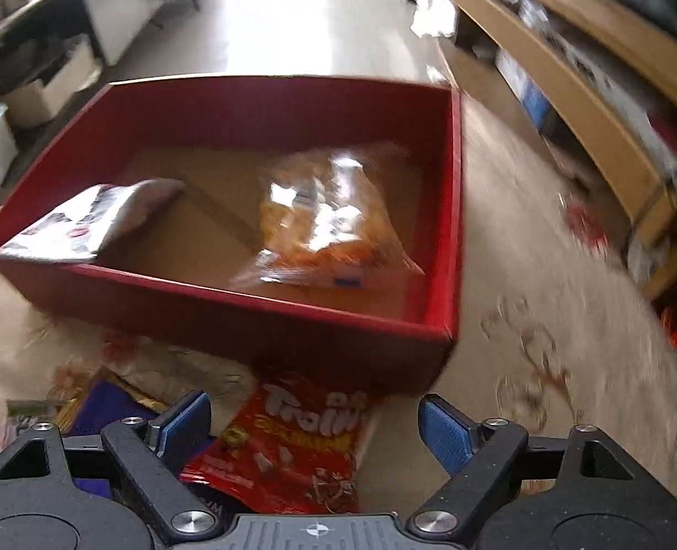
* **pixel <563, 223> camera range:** 26.6 cm
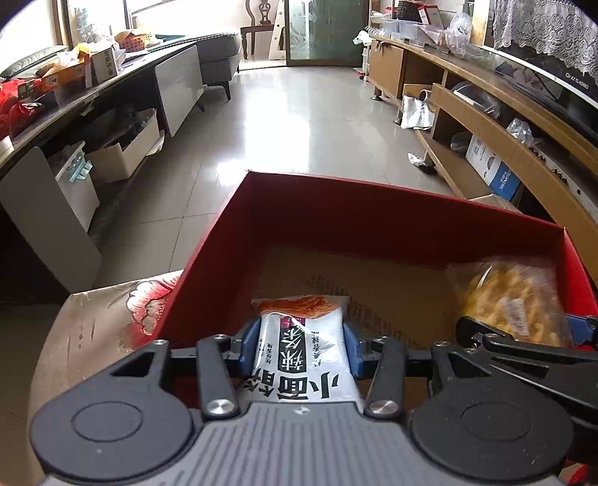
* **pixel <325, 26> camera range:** 180.1 cm
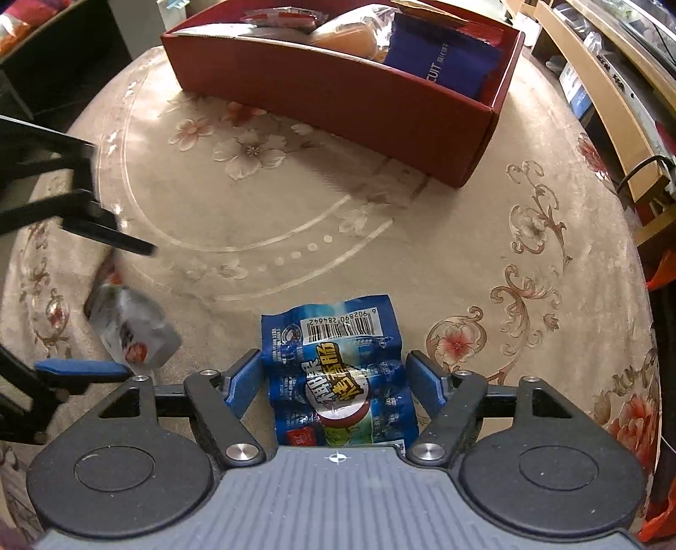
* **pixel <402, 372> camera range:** 12.7 cm
